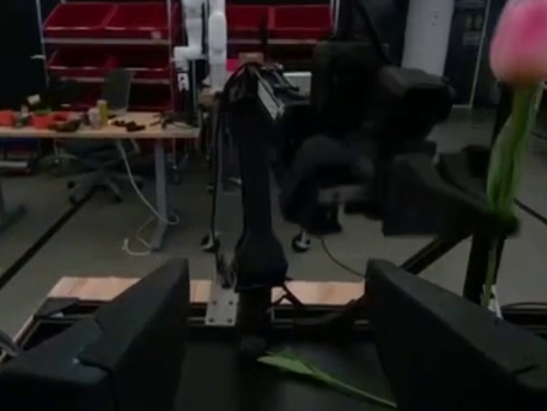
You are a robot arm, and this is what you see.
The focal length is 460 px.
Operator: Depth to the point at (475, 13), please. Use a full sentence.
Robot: From the viewpoint of this photo, the point at (475, 13) is 5.8m away.
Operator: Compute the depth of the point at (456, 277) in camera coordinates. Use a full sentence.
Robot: From where the picture was taken, the point at (456, 277) is about 2.7m away.
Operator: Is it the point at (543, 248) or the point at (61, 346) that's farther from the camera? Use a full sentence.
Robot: Depth comparison of the point at (543, 248) and the point at (61, 346): the farther is the point at (543, 248).
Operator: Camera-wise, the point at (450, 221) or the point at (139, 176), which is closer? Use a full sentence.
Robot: Between the point at (139, 176) and the point at (450, 221), the nearer to the camera turns out to be the point at (450, 221).
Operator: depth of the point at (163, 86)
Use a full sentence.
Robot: Measured from the camera, the point at (163, 86) is 3.6m away.
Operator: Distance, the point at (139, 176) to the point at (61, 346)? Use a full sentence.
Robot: The real-world distance between the point at (139, 176) and the point at (61, 346) is approximately 3.8m.
